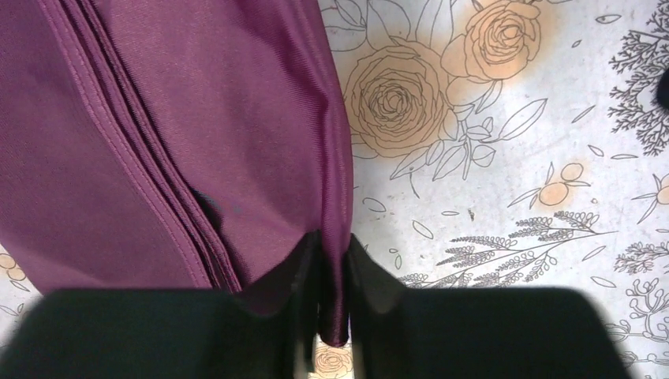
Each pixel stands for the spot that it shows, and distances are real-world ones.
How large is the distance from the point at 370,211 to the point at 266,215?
0.044 meters

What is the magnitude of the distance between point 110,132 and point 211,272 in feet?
0.232

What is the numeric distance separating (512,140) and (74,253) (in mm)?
190

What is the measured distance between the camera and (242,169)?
0.132m

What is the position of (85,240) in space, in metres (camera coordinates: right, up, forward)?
(-0.109, -0.020, 0.146)

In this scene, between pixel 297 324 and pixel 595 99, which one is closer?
pixel 297 324

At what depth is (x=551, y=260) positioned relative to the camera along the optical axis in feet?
0.504

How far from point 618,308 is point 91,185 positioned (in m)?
0.247

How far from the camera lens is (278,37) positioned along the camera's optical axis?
113mm

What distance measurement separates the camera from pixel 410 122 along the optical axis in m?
0.129

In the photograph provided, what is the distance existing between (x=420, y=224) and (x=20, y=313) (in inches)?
8.32

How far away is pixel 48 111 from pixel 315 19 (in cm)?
10.5

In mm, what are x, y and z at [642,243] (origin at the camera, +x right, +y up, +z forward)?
(136, -22, 149)

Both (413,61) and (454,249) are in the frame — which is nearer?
(413,61)

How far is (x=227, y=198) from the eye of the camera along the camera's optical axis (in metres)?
0.137

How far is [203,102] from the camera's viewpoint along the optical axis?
0.123 meters

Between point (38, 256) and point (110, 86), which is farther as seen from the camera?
point (38, 256)

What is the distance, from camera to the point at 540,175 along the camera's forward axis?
0.449 ft

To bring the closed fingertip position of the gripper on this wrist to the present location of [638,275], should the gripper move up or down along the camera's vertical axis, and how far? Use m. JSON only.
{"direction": "down", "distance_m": 0.019}

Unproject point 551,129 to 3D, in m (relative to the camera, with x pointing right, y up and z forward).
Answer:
(0.083, 0.025, 0.129)

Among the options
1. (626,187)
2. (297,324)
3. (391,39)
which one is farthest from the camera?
(626,187)

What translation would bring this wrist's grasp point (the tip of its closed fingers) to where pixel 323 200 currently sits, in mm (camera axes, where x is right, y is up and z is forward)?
(-3, 16, -16)

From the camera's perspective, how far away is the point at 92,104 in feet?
0.405

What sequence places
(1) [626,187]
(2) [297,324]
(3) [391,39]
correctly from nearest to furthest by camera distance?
(2) [297,324] < (3) [391,39] < (1) [626,187]

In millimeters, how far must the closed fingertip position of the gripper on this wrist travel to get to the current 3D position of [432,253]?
47

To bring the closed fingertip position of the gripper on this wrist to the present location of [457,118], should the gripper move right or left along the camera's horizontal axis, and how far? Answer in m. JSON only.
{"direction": "right", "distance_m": 0.048}

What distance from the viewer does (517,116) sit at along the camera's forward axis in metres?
0.127
